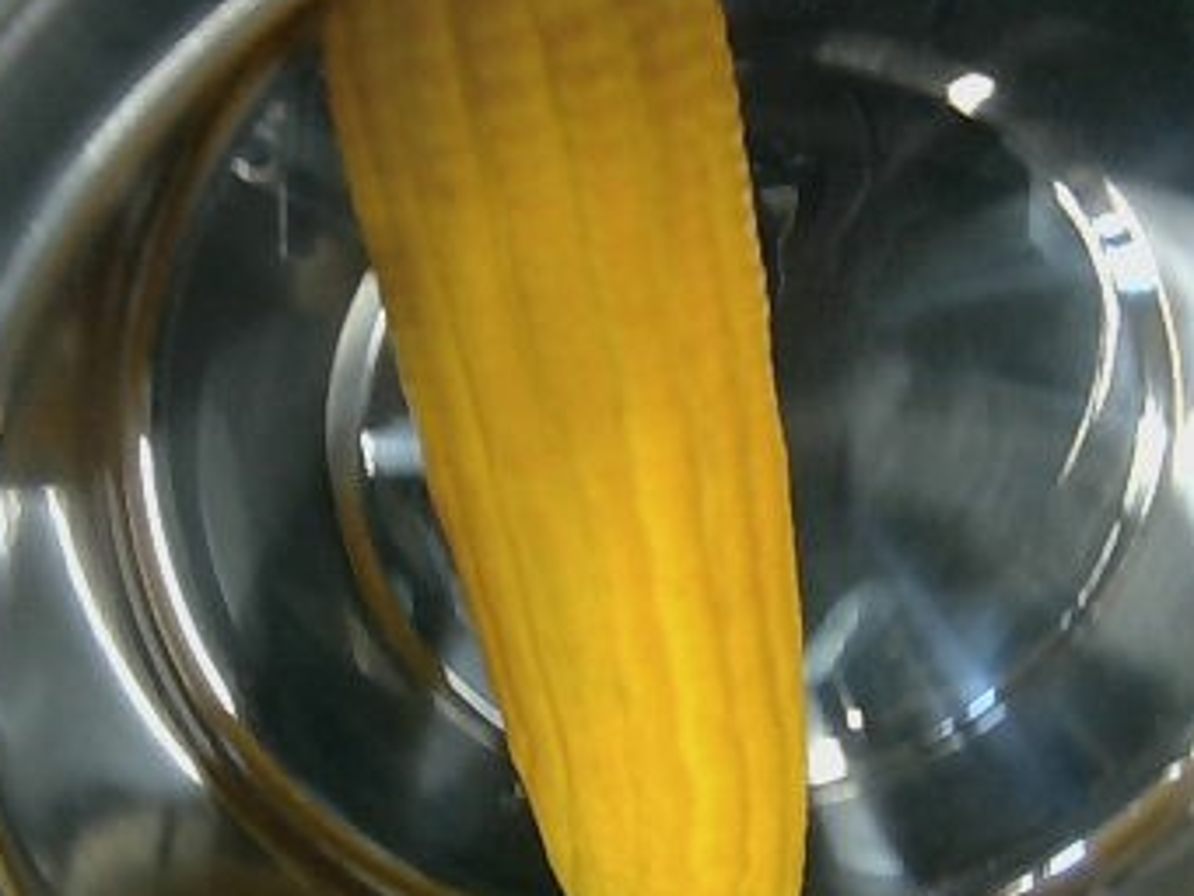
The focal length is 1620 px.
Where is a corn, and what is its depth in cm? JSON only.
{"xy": [533, 92], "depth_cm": 18.3}
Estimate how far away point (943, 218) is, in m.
0.257
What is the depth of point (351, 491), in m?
0.261
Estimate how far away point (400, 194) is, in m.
0.192
